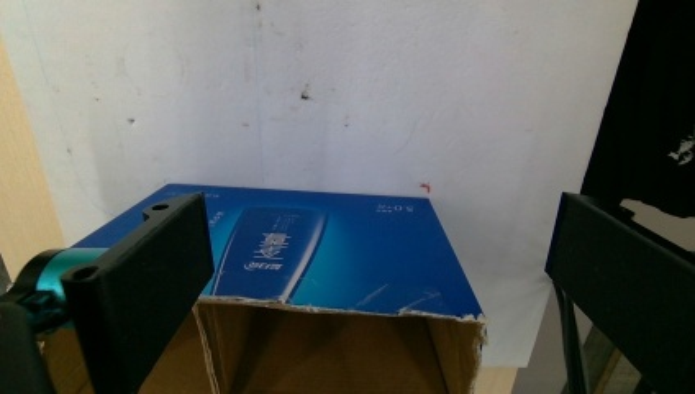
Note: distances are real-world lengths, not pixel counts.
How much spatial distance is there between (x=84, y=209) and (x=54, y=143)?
65 mm

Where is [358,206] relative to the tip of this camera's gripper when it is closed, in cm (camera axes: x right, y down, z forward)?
(-0.1, 0.0, 19.4)

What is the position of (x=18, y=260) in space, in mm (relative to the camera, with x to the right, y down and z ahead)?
(-344, 66, 370)

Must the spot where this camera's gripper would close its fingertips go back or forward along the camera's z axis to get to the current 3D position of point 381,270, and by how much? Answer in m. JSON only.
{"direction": "forward", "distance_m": 0.104}

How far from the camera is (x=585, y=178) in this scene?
1.350ft

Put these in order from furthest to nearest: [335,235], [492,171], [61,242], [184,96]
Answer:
[61,242] → [492,171] → [184,96] → [335,235]

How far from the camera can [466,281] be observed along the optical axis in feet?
0.694

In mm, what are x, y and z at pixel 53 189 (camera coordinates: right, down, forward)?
(-281, -7, 336)

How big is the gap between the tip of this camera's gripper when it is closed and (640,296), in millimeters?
66

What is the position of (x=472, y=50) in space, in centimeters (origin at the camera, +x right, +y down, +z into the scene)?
(10.2, -12.0, 28.8)

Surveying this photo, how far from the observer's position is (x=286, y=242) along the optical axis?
243 millimetres

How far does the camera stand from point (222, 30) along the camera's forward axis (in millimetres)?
284

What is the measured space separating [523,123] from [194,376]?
33.1 centimetres

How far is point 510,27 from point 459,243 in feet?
0.647

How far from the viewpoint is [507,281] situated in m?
0.372

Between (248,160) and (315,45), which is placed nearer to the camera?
(315,45)

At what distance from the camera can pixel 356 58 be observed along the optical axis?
291 mm

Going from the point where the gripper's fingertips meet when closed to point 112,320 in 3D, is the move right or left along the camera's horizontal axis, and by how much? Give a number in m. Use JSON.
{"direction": "left", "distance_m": 0.052}

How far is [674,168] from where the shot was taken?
1.279 feet

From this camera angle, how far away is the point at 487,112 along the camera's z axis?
0.307 metres

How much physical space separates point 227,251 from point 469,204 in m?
0.225

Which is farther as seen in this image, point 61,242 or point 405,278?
point 61,242

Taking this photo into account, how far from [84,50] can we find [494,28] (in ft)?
1.095

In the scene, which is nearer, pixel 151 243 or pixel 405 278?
pixel 151 243

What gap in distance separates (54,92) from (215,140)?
0.458 ft

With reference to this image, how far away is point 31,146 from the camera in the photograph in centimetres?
32.1

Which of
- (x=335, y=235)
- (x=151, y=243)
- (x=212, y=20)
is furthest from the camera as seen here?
(x=212, y=20)
